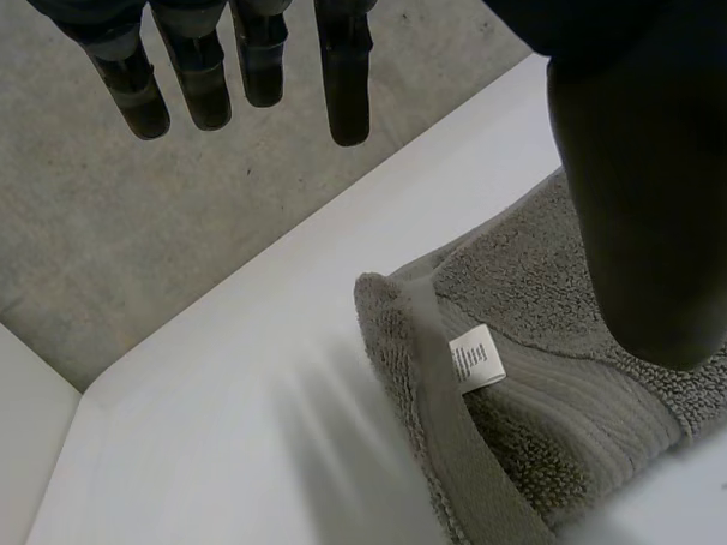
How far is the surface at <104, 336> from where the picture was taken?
62 cm.

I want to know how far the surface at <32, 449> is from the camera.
46 cm.

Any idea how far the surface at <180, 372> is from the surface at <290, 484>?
26 cm.

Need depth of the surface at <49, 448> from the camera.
48 cm.

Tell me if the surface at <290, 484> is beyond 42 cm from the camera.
No.

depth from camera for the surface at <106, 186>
58 cm.

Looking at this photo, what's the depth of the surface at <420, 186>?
53 cm.

